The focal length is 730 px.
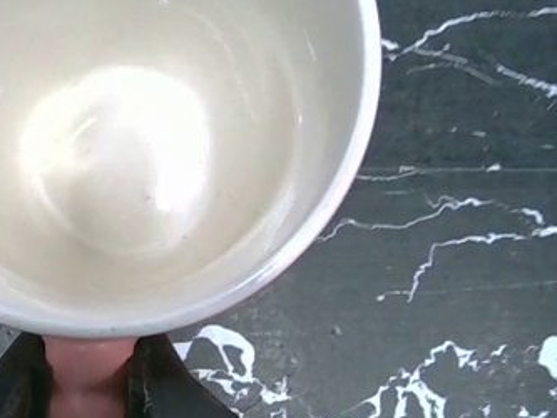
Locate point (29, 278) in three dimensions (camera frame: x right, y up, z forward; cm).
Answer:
(-4.2, -1.2, 11.6)

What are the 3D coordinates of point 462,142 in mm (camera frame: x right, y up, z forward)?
(60, 22, 264)

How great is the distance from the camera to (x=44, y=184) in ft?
0.441

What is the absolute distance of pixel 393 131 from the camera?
0.261 m

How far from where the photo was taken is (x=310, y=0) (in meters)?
0.118

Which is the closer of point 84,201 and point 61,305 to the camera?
point 61,305

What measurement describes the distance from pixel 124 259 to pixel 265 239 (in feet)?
0.116

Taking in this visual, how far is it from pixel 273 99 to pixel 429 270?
140 mm

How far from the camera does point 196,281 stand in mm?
116

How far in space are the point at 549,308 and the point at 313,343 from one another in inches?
3.08

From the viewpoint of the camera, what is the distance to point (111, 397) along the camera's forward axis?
4.34 inches

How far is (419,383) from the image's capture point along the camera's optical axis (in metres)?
0.246

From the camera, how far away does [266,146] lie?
129 millimetres

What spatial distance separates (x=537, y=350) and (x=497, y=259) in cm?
3.2

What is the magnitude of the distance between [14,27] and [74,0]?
12 millimetres

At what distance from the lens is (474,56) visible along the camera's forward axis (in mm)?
270

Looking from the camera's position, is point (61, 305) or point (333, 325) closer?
point (61, 305)

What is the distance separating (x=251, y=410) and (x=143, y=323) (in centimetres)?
14.6

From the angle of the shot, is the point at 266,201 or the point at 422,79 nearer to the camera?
the point at 266,201

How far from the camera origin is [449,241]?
256mm

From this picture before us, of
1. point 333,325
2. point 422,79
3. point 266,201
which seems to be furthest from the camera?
point 422,79

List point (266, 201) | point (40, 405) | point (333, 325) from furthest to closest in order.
1. point (333, 325)
2. point (266, 201)
3. point (40, 405)

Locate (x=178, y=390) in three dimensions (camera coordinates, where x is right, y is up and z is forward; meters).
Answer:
(-0.014, -0.025, 0.098)
